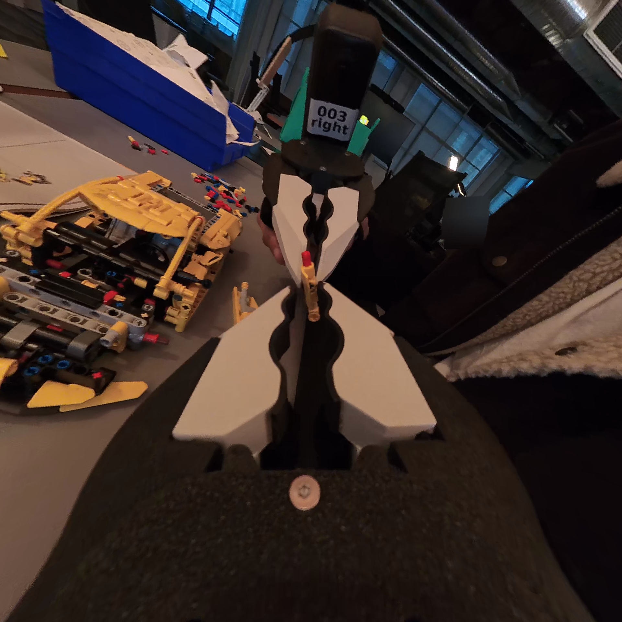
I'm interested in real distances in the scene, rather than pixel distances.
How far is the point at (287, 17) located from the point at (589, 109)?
523.9 centimetres
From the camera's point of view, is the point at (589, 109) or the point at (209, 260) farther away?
the point at (589, 109)
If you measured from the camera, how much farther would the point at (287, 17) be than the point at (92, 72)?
442.9 centimetres
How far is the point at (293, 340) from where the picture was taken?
27.7 centimetres
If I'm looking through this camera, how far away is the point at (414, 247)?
39.3 centimetres
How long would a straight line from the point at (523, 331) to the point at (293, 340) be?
23.1 centimetres
